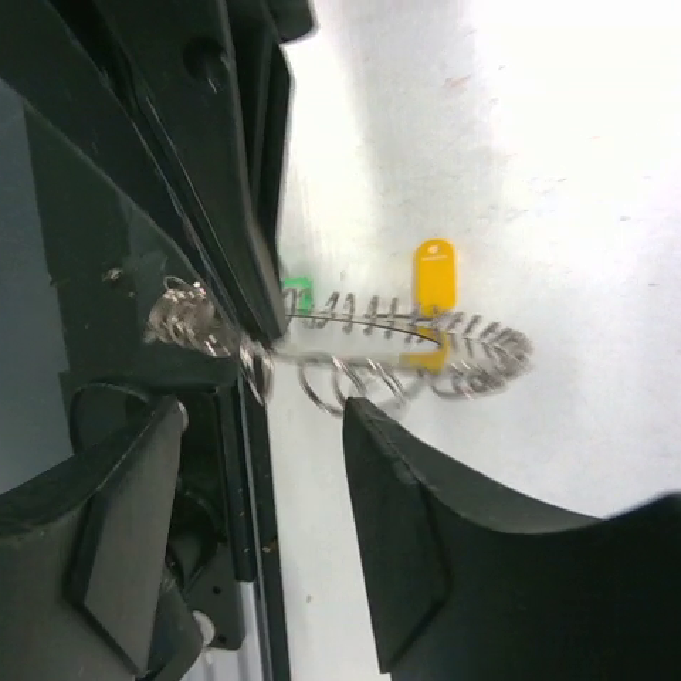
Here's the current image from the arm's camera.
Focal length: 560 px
Prompt: How far is it, along the gripper's heading, from the fingertips to the yellow-tagged key at (436, 258)? (in mm)
Response: 159 millimeters

Prompt: In which direction and by how much should the end effector translate sideways to align with the yellow-tagged key at (436, 258)? (in mm)
Response: Right: 97 millimeters

